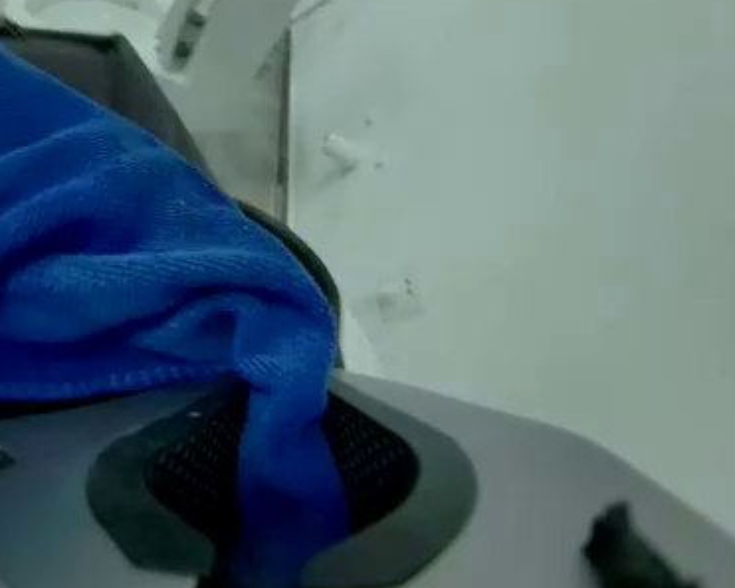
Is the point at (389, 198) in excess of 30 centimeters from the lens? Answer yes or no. yes
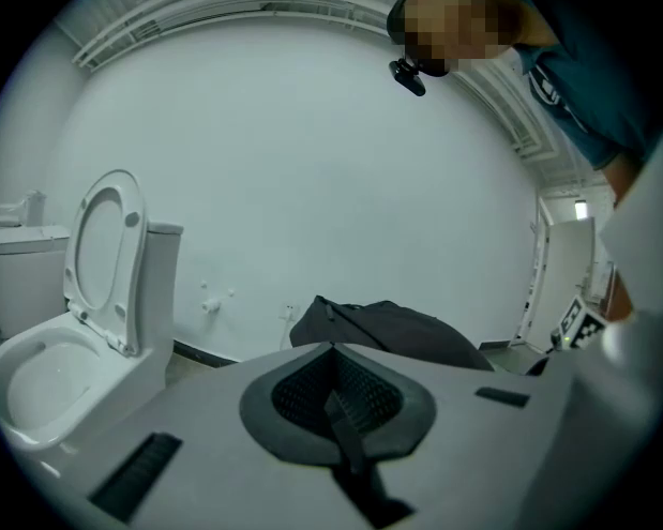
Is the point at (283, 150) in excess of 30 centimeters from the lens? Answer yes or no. yes
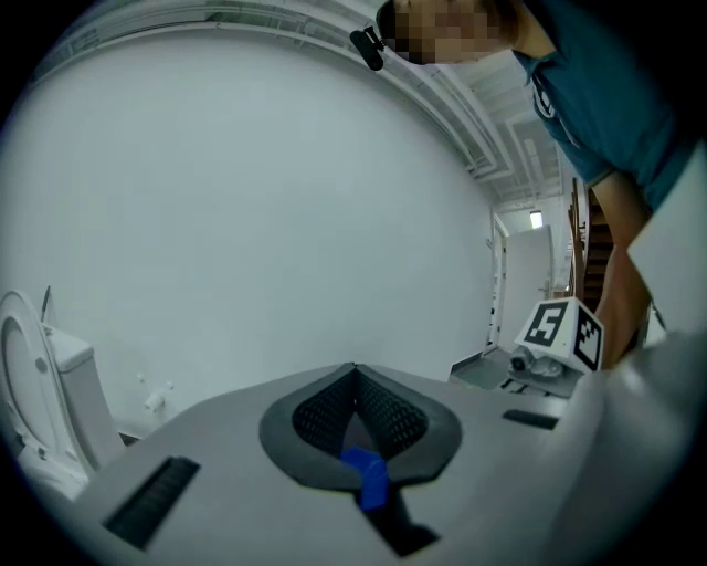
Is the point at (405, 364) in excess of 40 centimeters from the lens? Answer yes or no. yes
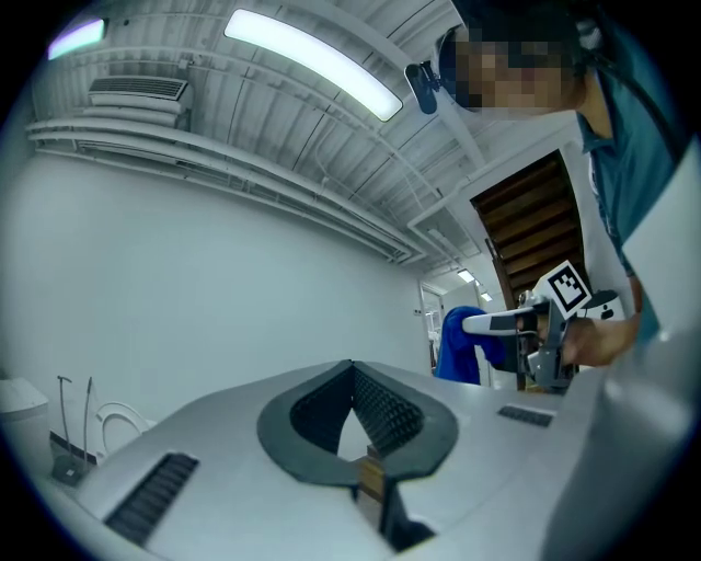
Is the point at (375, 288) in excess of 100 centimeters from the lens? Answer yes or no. yes
